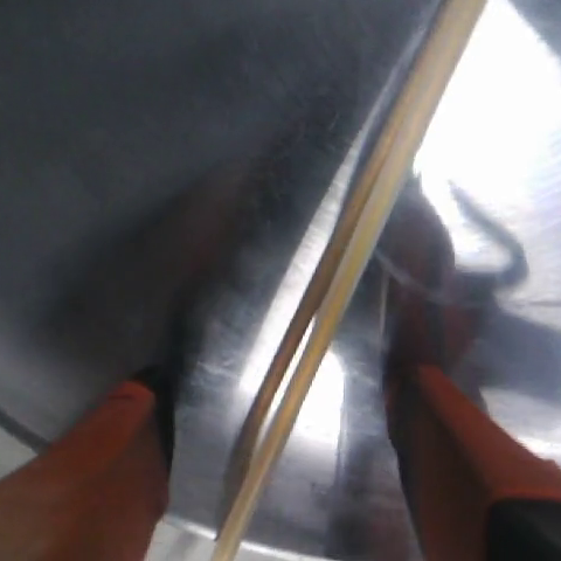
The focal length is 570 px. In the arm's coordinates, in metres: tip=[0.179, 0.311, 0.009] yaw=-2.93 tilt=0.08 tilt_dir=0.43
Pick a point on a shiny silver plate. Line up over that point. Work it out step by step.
Shiny silver plate: at (95, 151)
Where the gripper would land: (289, 399)
Error right in the image: about -0.038 m
Error up in the image: about 0.051 m
Image right, in the arm's axes = (cos(yaw), sin(yaw)) = (cos(-2.93), sin(-2.93)) = (-0.978, -0.210)
Image up, in the arm's axes = (-sin(yaw), cos(yaw)) = (0.210, -0.978)
Move = error right * image right + error up * image up = -0.038 * (-0.978, -0.210) + 0.051 * (0.210, -0.978) = (0.048, -0.042) m
Goal = tip + move = (0.179, 0.311) + (0.048, -0.042) = (0.227, 0.269) m
Length of the move = sqrt(0.048^2 + (-0.042)^2) = 0.064 m
Lined up before the move (within 0.02 m)? 0.064 >= 0.02, so no
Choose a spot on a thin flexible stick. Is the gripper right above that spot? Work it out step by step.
Thin flexible stick: at (381, 175)
Where the gripper would land: (289, 399)
Error right in the image: about 0.016 m
Error up in the image: about 0.049 m
Image right, in the arm's axes = (cos(yaw), sin(yaw)) = (cos(-2.93), sin(-2.93)) = (-0.978, -0.210)
Image up, in the arm's axes = (-sin(yaw), cos(yaw)) = (0.210, -0.978)
Move = error right * image right + error up * image up = 0.016 * (-0.978, -0.210) + 0.049 * (0.210, -0.978) = (-0.005, -0.051) m
Goal = tip + move = (0.179, 0.311) + (-0.005, -0.051) = (0.174, 0.260) m
Length of the move = sqrt((-0.005)^2 + (-0.051)^2) = 0.051 m
Lined up (within 0.02 m)? 0.051 >= 0.02, so no
